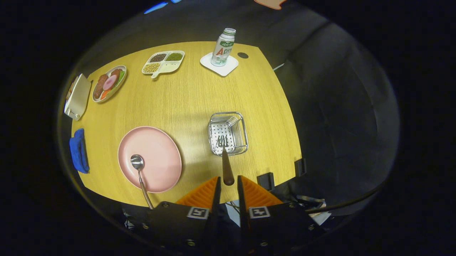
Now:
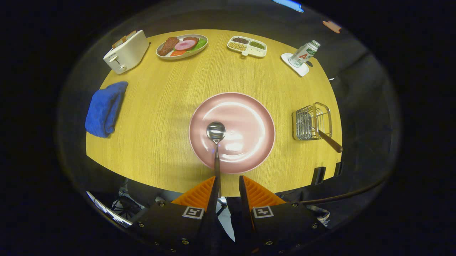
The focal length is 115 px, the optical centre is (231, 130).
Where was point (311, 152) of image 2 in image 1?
[244, 161]
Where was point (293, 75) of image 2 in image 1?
[213, 78]
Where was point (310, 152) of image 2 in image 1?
[244, 162]
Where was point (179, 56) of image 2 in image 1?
[105, 97]
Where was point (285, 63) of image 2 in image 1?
[205, 67]
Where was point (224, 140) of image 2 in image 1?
[145, 168]
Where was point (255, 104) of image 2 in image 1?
[158, 132]
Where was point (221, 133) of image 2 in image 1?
[140, 163]
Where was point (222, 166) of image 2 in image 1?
[148, 187]
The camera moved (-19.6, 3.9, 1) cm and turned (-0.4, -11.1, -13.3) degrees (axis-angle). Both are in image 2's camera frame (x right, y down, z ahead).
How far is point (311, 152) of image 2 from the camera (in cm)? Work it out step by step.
In image 1: (244, 161)
Lens distortion: too large to triangulate
Estimated depth ≈ 31.4 cm
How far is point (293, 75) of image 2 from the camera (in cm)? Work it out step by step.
In image 1: (213, 78)
Lens distortion: too large to triangulate
Estimated depth ≈ 36.6 cm
